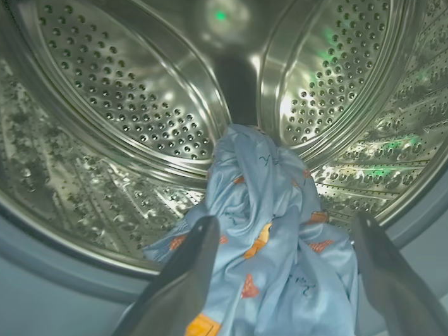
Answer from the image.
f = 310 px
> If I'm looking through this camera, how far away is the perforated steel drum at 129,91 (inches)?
18.2 in.
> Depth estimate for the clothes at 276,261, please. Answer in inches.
8.6 in.
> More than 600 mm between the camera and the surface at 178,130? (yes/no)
No.
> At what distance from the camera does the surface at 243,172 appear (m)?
0.286 m.
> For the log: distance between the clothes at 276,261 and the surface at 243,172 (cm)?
9.5 cm.
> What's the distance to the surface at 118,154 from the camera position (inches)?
19.1 in.
